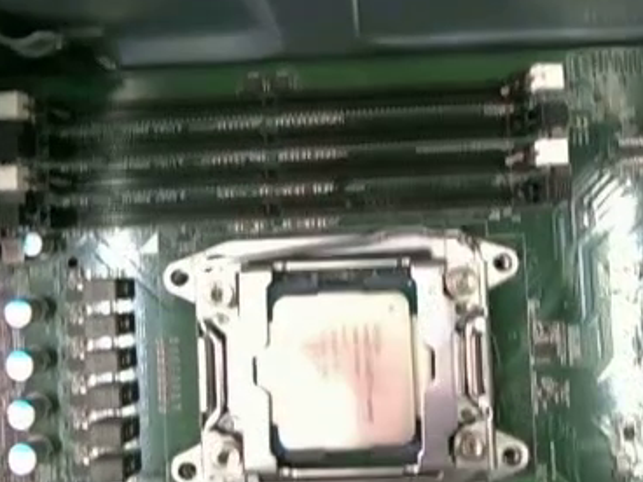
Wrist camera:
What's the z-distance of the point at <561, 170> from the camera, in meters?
Approximately 0.183 meters.
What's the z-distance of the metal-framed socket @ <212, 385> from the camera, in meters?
Approximately 0.200 meters.
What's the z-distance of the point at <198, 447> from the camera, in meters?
Approximately 0.202 meters.
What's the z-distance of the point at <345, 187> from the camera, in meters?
Approximately 0.202 meters.
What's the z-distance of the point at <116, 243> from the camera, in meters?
Approximately 0.209 meters.
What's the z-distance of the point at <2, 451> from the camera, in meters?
Approximately 0.208 meters.
